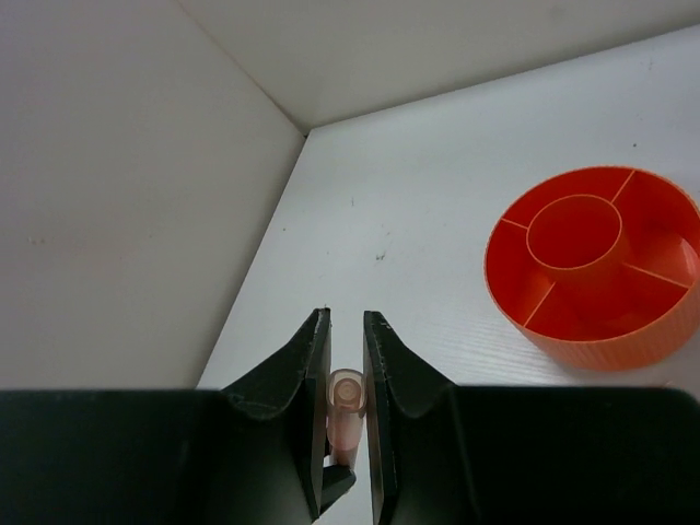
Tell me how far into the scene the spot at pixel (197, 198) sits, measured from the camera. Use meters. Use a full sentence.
The distance from the camera to the spot at pixel (197, 198) is 0.706 meters.
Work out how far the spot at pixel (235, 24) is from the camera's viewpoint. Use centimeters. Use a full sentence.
The range from the camera to the spot at pixel (235, 24) is 67.6 centimeters.
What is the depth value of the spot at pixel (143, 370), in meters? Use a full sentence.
The spot at pixel (143, 370) sits 0.644 meters from the camera.
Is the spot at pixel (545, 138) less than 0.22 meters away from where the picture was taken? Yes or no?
no
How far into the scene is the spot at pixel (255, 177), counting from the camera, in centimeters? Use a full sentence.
The spot at pixel (255, 177) lies at roughly 79.2 centimeters from the camera.
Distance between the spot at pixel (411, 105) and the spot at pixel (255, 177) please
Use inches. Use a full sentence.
The distance of the spot at pixel (411, 105) from the spot at pixel (255, 177) is about 12.0 inches.
